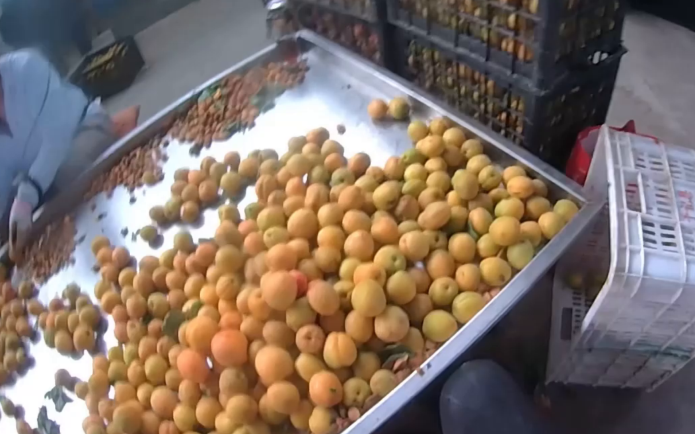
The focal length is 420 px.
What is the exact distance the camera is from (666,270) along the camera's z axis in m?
0.451

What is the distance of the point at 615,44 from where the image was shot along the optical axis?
2.458 ft

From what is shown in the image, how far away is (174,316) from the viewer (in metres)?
0.664

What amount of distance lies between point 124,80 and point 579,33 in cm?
232.9

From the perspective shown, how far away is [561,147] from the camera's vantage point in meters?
0.863

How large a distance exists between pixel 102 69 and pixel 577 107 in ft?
8.147

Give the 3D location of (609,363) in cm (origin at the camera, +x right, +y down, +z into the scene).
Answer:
(52.8, 31.1, 69.5)

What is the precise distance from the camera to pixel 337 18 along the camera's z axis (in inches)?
44.23

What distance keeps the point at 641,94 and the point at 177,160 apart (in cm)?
179.5

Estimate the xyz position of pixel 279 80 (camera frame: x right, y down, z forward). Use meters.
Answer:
(-0.203, -0.378, 1.115)

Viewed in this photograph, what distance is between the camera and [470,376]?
1.619 ft

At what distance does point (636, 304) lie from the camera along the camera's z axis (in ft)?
1.666

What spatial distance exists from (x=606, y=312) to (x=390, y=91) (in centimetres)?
68.0

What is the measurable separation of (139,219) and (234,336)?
1.620ft

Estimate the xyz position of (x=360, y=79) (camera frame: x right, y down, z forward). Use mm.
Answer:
(23, -358, 1045)

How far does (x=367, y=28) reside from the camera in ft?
3.408

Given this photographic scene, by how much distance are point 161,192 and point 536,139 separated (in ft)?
2.847

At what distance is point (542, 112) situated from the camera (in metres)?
0.731
